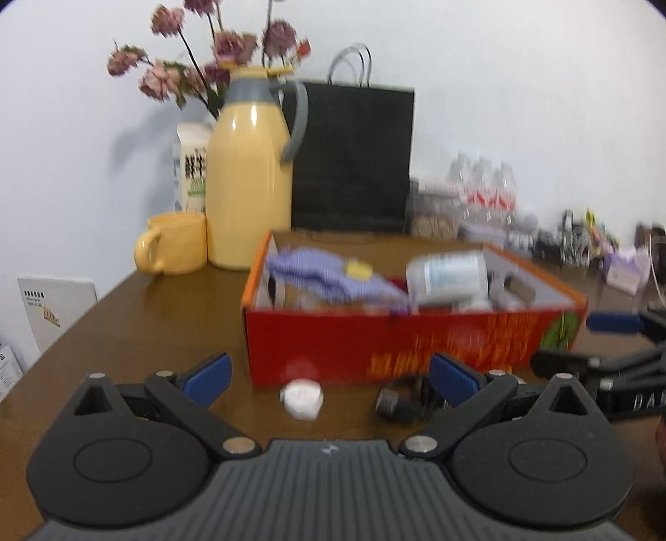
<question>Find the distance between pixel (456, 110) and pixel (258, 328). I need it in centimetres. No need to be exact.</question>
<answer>~69 centimetres.</answer>
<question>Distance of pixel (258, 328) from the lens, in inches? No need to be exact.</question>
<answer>~8 inches.</answer>
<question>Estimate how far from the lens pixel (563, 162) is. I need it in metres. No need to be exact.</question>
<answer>~0.66 metres.</answer>
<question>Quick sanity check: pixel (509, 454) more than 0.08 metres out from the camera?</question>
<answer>No.</answer>
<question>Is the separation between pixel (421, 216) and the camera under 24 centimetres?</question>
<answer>No.</answer>
